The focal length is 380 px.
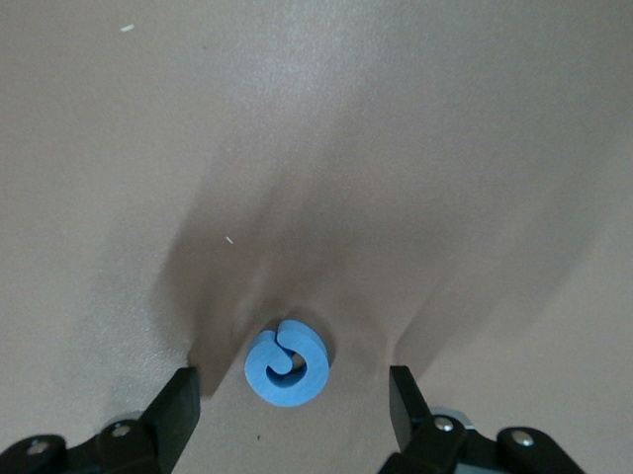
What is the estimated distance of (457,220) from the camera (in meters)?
0.142

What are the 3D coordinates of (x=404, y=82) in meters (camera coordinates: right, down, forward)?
(0.029, -0.054, 0.131)

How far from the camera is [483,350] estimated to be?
15.5cm

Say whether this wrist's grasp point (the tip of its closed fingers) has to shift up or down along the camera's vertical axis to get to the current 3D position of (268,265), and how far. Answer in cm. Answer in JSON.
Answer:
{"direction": "up", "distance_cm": 5.0}

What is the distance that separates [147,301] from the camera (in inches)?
5.73

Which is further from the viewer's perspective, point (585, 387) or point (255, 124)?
point (585, 387)

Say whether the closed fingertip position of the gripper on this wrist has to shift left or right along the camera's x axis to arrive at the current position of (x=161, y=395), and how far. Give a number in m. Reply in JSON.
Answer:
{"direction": "left", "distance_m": 0.042}

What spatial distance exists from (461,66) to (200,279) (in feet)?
0.395

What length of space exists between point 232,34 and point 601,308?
17.4cm

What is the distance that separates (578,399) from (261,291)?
0.142 meters

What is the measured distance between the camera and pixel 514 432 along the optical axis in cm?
10.1

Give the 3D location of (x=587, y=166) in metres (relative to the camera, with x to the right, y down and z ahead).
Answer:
(0.099, -0.027, 0.139)

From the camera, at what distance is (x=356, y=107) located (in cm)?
13.2

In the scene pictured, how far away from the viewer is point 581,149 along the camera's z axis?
0.138 m

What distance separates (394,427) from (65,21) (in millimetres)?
179

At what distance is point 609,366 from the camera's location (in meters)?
0.159

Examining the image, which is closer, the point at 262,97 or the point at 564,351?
the point at 262,97

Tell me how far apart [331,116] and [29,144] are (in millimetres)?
105

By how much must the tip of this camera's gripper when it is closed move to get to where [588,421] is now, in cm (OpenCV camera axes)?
(12.8, 2.0, 0.1)

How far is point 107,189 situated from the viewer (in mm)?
136

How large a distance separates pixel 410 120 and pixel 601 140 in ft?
0.232

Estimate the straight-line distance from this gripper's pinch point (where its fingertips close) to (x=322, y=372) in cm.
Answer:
2.3

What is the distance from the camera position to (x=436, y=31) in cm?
12.7

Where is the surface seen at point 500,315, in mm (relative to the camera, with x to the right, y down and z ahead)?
(73, 31, 152)

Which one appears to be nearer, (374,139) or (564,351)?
(374,139)
